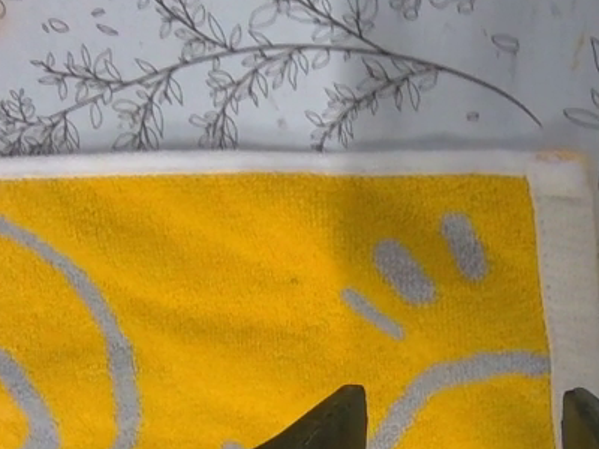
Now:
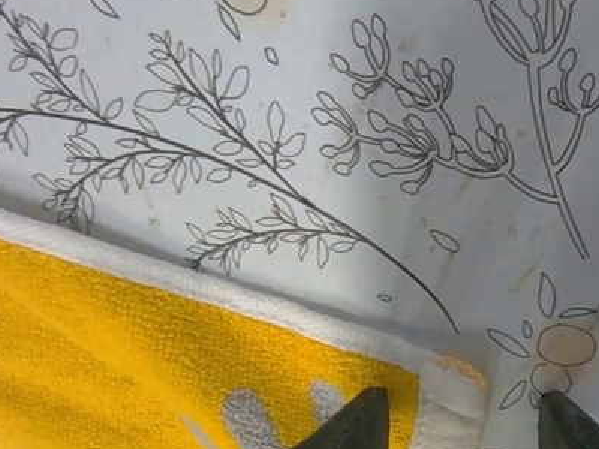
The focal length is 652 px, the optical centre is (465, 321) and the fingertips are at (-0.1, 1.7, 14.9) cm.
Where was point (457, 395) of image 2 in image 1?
[562, 180]
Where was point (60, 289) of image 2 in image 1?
[229, 198]
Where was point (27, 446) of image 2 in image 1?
[226, 375]
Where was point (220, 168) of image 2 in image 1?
[320, 53]
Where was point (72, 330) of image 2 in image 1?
[240, 243]
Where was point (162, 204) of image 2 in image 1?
[284, 103]
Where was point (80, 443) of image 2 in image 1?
[266, 356]
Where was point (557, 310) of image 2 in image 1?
out of view
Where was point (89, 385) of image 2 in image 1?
[264, 296]
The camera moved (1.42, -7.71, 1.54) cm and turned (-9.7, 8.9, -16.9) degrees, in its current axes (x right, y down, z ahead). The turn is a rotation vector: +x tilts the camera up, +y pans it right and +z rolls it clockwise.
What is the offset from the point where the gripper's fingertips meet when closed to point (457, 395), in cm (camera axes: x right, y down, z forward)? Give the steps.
Same point in image 1: (562, 180)
Lens distortion: small
Corrected for the turn = (562, 180) rotated by (9.7, -8.9, 16.9) degrees = (518, 85)
Shift in y = 85 - 395 = -310 px
Pixels from centre = 85 - 321 = -236 px
Depth = (focal length * move down - pixels from centre * move ahead) / shift = (652 * (-7.71) - (-236) * 1.54) / (-310) = (-5026.92 - (-363.44)) / (-310) = -4663.48 / (-310) = 15.0 cm
Right of the camera = (x - centre x) * depth / focal length = (457 - 465) * 15.0 / 652 = -0.2 cm
Down from the camera = (y - centre y) * depth / focal length = (395 - 321) * 15.0 / 652 = 1.7 cm
Offset = (right, down, depth) - fingertips = (-0.2, 1.7, 15.0) - (-0.1, 1.7, 14.9) = (-0.1, 0.0, 0.1) cm
Between the fingers? yes
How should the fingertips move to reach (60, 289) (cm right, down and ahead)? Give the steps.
Same point in image 1: (229, 198)
Lens distortion: small
Corrected for the turn = (229, 198) rotated by (9.7, -8.9, 16.9) degrees = (161, -23)
Shift in y = -23 - 289 = -312 px
Pixels from centre = -23 - 321 = -344 px
Depth = (focal length * move down - pixels from centre * move ahead) / shift = (652 * (-7.71) - (-344) * 1.54) / (-312) = (-5026.92 - (-529.76)) / (-312) = -4497.16 / (-312) = 14.4 cm
Right of the camera = (x - centre x) * depth / focal length = (60 - 465) * 14.4 / 652 = -8.9 cm
Down from the camera = (y - centre y) * depth / focal length = (289 - 321) * 14.4 / 652 = -0.7 cm
Offset = (right, down, depth) - fingertips = (-8.9, -0.7, 14.4) - (-0.1, 1.7, 14.9) = (-8.8, -2.4, -0.5) cm
Between the fingers? no
